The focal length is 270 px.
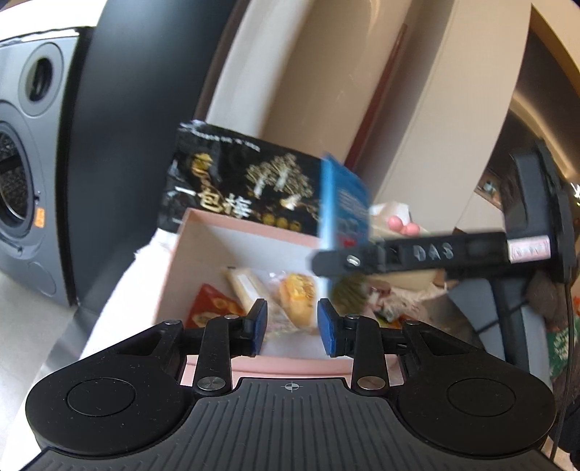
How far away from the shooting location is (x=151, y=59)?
1.238 feet

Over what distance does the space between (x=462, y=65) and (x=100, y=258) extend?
141.7 cm

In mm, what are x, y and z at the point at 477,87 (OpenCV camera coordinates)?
(769, -623, 784)

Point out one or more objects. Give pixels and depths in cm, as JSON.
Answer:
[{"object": "pink box", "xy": [254, 250], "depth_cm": 34.8}, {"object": "black bag", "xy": [236, 188], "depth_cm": 37.2}]

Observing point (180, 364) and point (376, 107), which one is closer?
point (180, 364)

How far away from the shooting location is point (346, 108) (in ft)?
2.48

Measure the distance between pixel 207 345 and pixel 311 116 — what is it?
784 millimetres

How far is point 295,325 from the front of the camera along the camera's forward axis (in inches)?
10.77

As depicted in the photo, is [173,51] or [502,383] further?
[173,51]

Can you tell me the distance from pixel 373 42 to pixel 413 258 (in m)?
0.81

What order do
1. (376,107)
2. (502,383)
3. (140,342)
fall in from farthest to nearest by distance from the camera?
(376,107) > (140,342) > (502,383)

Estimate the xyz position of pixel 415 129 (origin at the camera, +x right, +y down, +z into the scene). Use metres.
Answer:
(0.473, -0.419, 0.893)

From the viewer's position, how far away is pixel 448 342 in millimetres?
76

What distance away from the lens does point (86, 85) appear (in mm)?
397

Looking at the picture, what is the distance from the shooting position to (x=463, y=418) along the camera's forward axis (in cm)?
4.3

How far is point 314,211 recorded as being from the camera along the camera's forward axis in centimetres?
40.5

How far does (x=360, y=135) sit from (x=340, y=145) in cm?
43.0

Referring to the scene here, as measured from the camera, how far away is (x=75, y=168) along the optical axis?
488 mm
